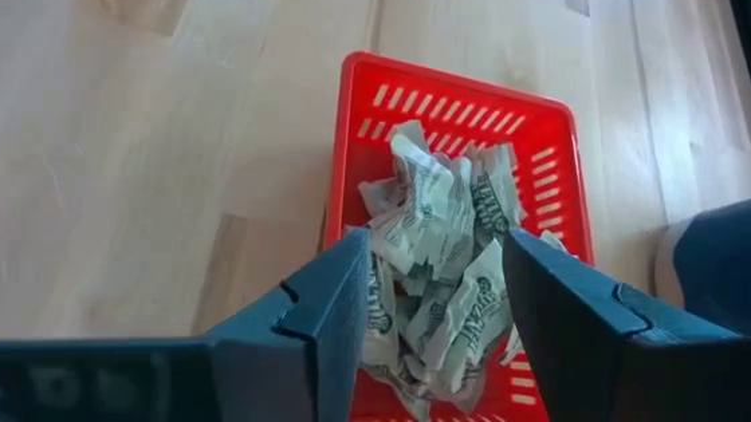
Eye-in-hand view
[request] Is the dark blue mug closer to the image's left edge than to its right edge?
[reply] No.
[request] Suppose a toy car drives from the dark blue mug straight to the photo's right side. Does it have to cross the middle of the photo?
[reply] No.
